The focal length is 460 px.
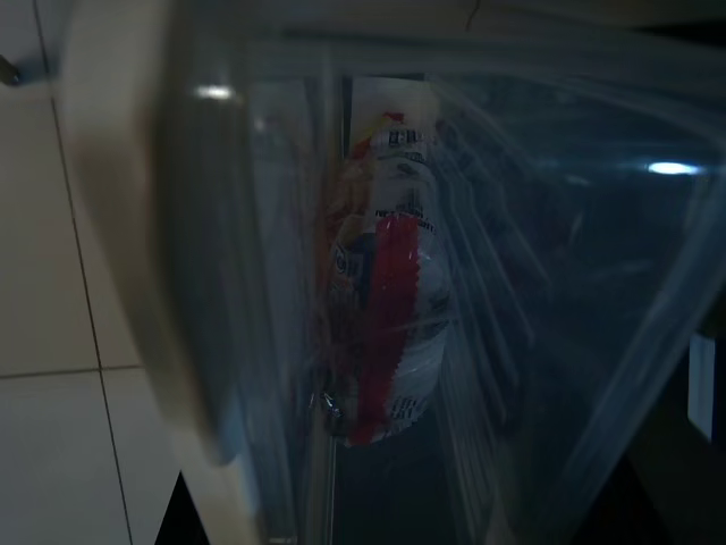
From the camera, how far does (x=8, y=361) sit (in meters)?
0.603

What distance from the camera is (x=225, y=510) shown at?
0.274 feet

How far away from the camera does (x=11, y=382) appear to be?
1.984 feet

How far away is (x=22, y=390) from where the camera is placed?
606mm

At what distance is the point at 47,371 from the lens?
60.5 centimetres

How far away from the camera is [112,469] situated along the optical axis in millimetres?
615
